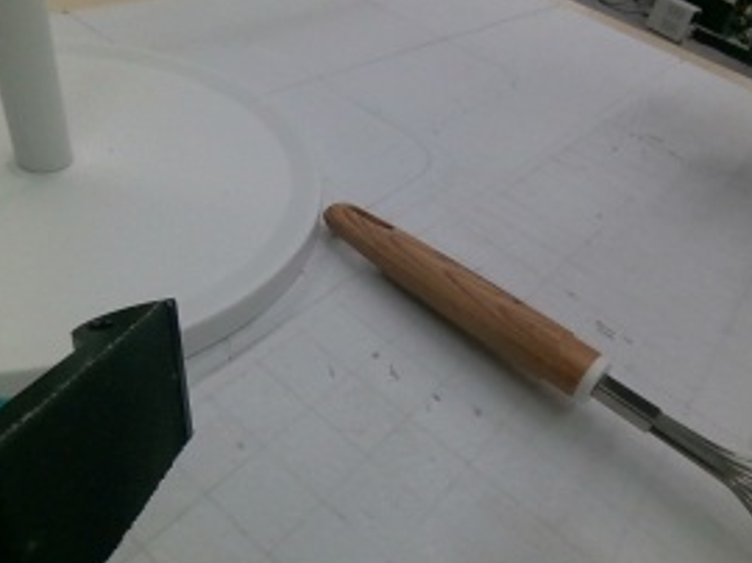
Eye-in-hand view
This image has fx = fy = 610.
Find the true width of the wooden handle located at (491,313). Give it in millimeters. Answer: 18 mm
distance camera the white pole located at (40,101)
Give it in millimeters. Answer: 207 mm
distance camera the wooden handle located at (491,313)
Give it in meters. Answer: 0.206 m
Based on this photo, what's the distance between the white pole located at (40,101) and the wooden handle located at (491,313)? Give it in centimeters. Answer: 17.1 cm
